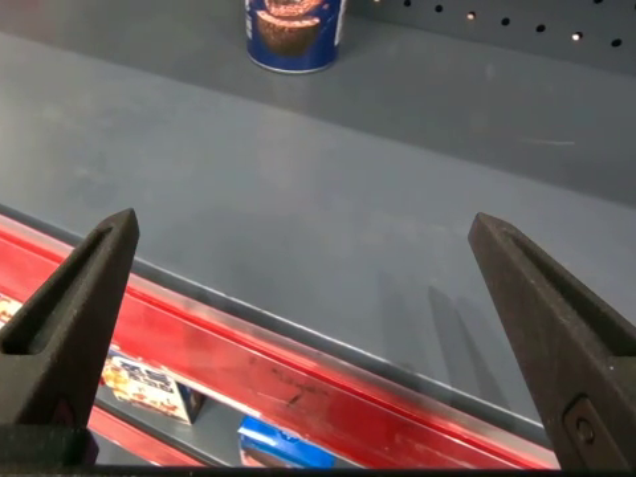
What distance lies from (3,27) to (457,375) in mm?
361

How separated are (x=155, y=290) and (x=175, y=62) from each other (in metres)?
0.169

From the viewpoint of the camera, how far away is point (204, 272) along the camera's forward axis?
178 millimetres

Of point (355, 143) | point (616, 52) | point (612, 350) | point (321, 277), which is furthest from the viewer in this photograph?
point (616, 52)

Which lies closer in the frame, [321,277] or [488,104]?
[321,277]

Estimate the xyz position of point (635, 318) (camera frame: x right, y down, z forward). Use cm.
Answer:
(12.3, 3.1, 18.0)

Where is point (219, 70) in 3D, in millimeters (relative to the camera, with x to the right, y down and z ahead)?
(-63, -106, 269)

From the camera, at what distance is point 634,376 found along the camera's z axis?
0.255ft

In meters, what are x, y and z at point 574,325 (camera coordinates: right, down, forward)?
(0.049, 0.017, 0.088)

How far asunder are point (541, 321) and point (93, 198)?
188 millimetres

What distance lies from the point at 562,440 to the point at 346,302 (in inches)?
3.68

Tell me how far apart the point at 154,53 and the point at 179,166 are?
0.114 meters

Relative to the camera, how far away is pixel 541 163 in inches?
9.20

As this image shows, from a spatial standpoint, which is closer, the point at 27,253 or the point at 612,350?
the point at 612,350

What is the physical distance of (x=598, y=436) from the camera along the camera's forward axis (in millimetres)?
79

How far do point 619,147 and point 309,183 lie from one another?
16.9 cm

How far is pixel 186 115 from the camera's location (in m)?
0.240

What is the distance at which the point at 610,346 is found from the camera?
8.6cm

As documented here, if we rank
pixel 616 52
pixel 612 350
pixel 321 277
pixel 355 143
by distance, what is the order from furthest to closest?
pixel 616 52, pixel 355 143, pixel 321 277, pixel 612 350

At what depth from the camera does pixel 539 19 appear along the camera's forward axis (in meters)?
0.313

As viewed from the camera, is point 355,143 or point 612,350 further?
point 355,143

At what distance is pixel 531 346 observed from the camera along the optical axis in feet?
0.324

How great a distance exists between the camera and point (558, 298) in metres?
0.095
